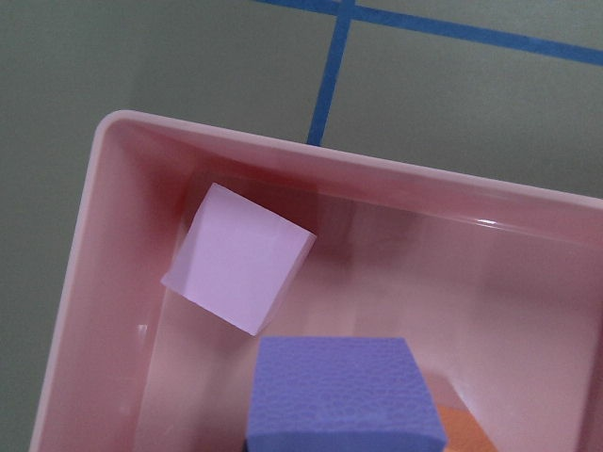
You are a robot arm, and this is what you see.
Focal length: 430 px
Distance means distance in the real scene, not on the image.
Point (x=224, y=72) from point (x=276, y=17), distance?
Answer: 5.2 centimeters
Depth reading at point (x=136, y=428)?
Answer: 29.9 centimeters
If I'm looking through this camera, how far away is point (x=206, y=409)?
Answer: 29.4 centimeters
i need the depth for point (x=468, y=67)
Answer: 28.8 centimeters
